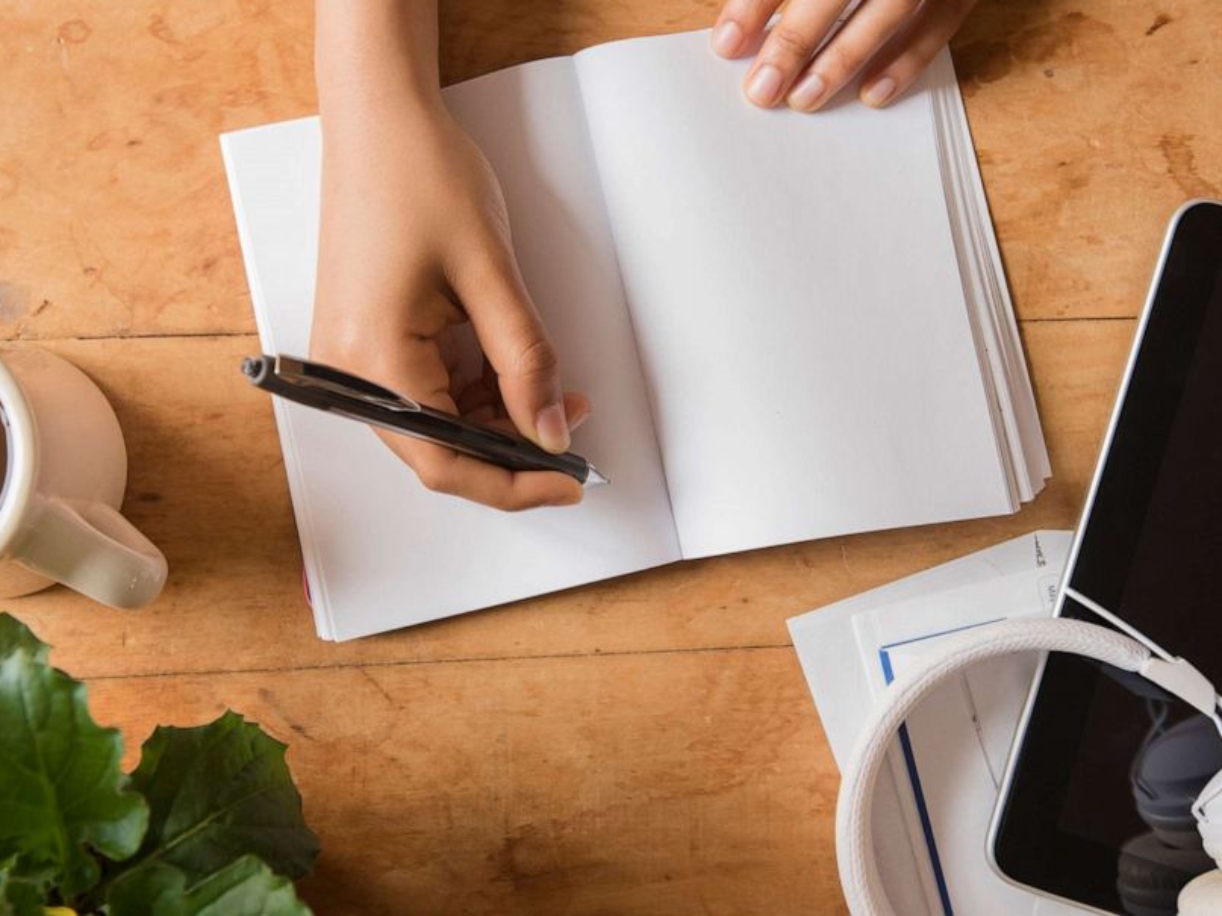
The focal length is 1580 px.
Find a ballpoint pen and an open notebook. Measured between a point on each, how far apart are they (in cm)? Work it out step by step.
Ballpoint pen: at (406, 415), depth ≈ 55.5 cm
Open notebook: at (677, 329), depth ≈ 64.4 cm
Difference across the image ≈ 10.4 cm
Depth difference = 64.4 - 55.5 = 8.9 cm
Straight-line distance = √(difference across the image² + depth difference²) = √(10.4² + 8.9²) = 13.7 cm
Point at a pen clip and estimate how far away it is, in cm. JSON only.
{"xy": [341, 383], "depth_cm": 50.9}
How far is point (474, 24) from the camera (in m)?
0.661
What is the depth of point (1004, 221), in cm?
66.2
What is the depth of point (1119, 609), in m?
0.628
